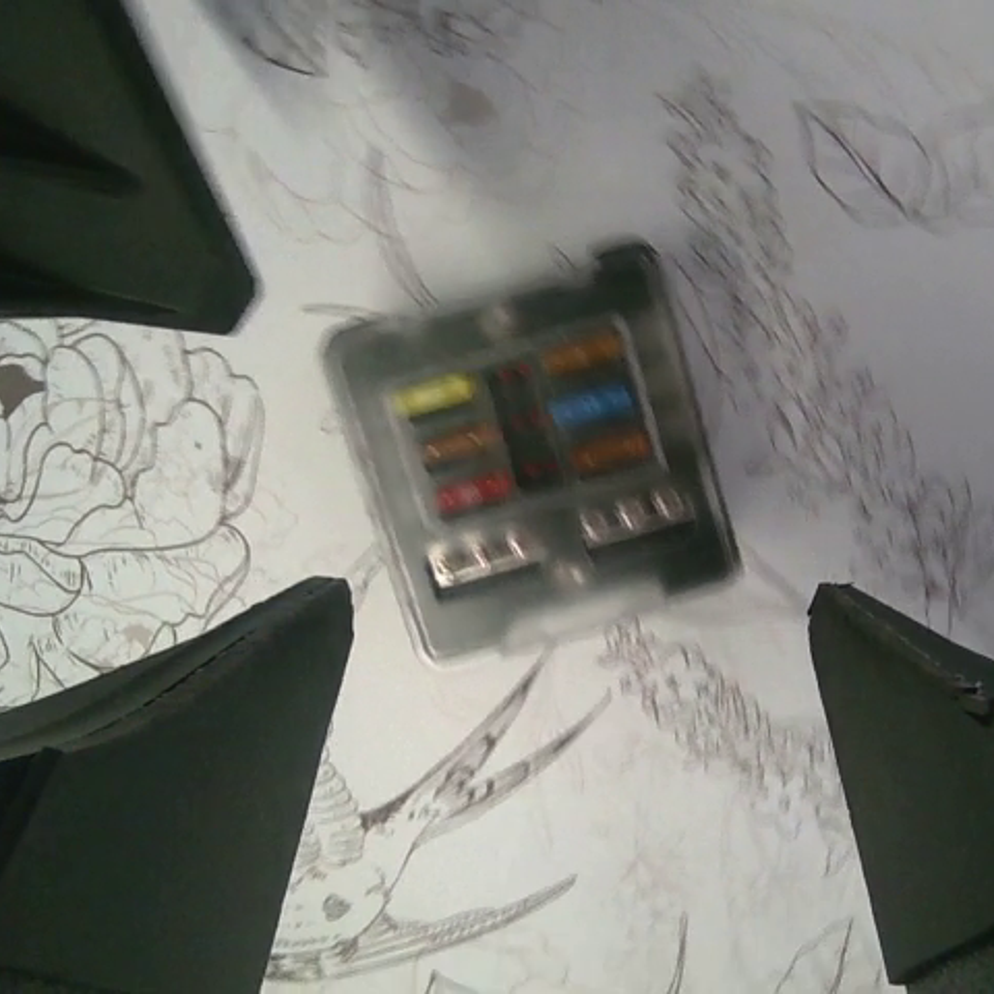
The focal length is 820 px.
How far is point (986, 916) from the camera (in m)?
0.083
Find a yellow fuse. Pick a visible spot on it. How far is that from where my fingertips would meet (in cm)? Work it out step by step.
Where the fingertips would meet: pixel (561, 600), depth ≈ 14.9 cm
Yellow fuse: pixel (446, 392), depth ≈ 19.7 cm
Ahead = object depth − fingertip depth = 19.7 − 14.9 = 4.8 cm
Right of the fingertips ≈ -3.0 cm
Down from the fingertips ≈ -4.4 cm
Distance = √(ahead² + right² + down²) = √(4.8² + (-3.0)² + (-4.4)²) = 7.2 cm
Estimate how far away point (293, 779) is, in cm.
11.9
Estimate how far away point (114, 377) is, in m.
0.234
